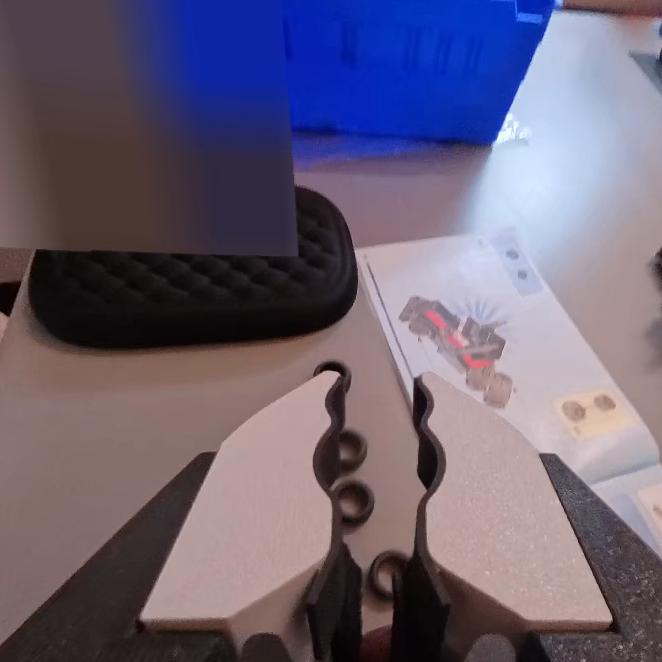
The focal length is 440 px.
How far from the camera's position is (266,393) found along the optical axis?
24.7 cm

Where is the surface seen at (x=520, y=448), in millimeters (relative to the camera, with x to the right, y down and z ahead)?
(42, 26, 90)

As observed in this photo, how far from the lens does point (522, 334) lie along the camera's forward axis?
27.6cm

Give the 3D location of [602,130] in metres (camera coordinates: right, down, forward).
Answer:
(0.268, -0.191, 0.441)

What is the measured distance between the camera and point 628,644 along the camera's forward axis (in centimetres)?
5.0

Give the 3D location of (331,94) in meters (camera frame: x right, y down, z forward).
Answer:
(0.005, -0.177, 0.383)

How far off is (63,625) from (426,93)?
40.5 cm

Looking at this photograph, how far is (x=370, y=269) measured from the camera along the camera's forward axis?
12.24 inches

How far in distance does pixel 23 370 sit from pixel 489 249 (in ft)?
0.973

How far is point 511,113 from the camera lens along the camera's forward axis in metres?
0.452

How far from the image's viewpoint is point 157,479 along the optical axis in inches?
8.46

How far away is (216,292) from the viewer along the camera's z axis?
0.267 metres

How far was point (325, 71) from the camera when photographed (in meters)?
0.370

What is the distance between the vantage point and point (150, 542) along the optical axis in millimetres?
73

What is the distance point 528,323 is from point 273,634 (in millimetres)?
269
